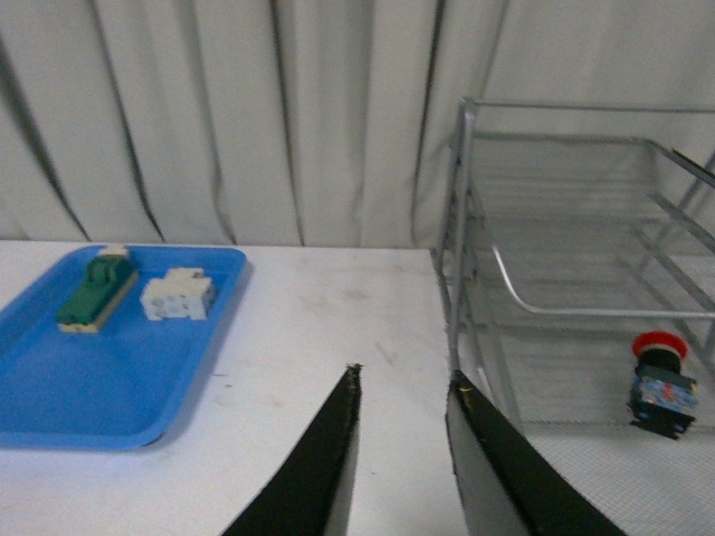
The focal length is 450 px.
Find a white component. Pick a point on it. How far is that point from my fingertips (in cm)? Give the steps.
Where the fingertips would meet: at (396, 368), depth ≈ 10.2 cm
White component: at (177, 295), depth ≈ 54.8 cm
Forward = object depth - fingertip depth = 54.8 - 10.2 = 44.6 cm
Right of the fingertips ≈ -23.1 cm
Down from the fingertips ≈ 0.4 cm
Total distance = √(forward² + right² + down²) = √(44.6² + (-23.1)² + 0.4²) = 50.2 cm
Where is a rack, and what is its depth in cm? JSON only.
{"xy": [459, 225], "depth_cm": 46.1}
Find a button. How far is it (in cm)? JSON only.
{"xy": [663, 380], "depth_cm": 32.9}
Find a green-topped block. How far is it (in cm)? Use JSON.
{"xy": [99, 290], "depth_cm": 57.0}
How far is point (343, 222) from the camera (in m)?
0.685
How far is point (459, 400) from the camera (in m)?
0.087
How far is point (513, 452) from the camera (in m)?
0.073
